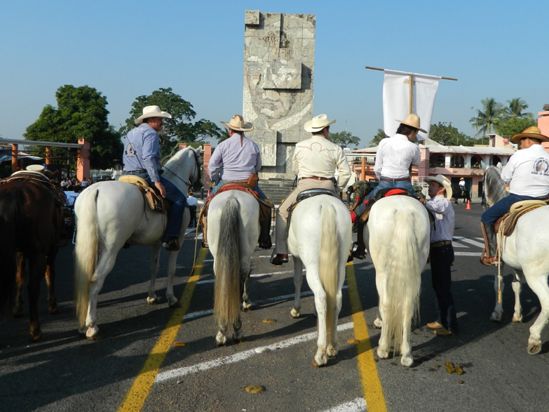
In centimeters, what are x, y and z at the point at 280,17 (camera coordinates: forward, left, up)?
(2906, -32, 1052)

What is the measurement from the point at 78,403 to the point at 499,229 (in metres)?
4.71

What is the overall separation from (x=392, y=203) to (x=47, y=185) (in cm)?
394

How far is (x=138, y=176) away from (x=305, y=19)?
2525 cm

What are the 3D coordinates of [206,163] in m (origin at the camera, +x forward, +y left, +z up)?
(35.68, 4.63, 2.87)

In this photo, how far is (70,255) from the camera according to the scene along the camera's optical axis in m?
11.0

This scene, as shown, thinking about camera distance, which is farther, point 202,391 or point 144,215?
point 144,215

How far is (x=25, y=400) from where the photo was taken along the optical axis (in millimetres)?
4078

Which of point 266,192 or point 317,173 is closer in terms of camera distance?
point 317,173

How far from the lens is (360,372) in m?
4.70

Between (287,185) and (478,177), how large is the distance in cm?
2937

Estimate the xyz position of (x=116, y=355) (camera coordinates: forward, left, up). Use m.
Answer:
(5.09, 1.54, -1.45)

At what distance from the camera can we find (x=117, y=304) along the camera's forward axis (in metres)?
6.97

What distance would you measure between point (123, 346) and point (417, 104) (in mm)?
6769

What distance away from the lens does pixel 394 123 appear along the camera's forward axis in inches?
362

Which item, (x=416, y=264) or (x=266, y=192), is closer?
(x=416, y=264)

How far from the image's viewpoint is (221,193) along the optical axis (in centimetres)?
570

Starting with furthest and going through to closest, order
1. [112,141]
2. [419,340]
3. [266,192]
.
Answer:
[112,141], [266,192], [419,340]

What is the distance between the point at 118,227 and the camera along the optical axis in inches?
226

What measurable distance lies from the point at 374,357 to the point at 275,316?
172 cm

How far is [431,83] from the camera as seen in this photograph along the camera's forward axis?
9474 millimetres

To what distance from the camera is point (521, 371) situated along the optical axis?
4799 mm

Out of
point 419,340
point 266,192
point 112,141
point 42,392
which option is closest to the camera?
point 42,392
